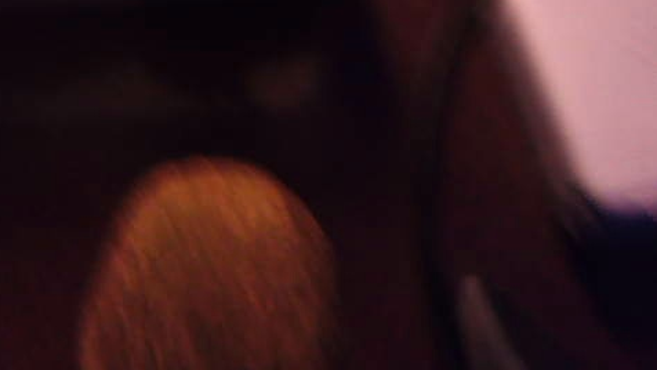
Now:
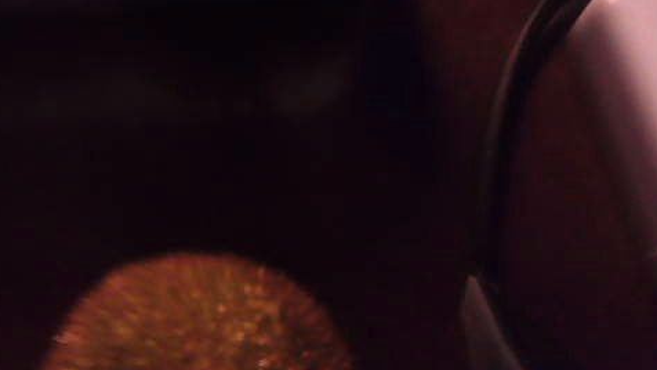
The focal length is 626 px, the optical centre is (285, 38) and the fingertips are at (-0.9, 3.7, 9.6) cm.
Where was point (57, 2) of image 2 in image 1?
[83, 0]
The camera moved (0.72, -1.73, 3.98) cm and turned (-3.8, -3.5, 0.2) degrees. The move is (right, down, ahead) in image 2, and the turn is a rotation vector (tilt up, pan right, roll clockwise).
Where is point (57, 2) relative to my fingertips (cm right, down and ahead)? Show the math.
Match in image 1: (83, 0)
Lens distortion: small
Without the rotation = (83, 0) rotated by (3.8, 3.5, -0.2) degrees = (123, -40)
Disparity in x = 123 − 57 = 66 px
Pixels from centre = 123 − 285 = -162 px
Depth = (focal length × move right − pixels from centre × move ahead) ÷ disparity = (626 × 0.72 − (-162) × 3.98) ÷ 66 = (450.72 − (-644.76)) ÷ 66 = 1095.48 ÷ 66 = 16.6 cm
Right of the camera = (x − centre x) × depth ÷ focal length = (57 − 285) × 16.6 ÷ 626 = -6.0 cm
Down from the camera = (y − centre y) × depth ÷ focal length = (2 − 38) × 16.6 ÷ 626 = -1.0 cm
Offset = (right, down, depth) − fingertips = (-6.0, -1.0, 16.6) − (-0.9, 3.7, 9.6) = (-5.1, -4.7, 7.0) cm
Would the fingertips close on that exact spot? no
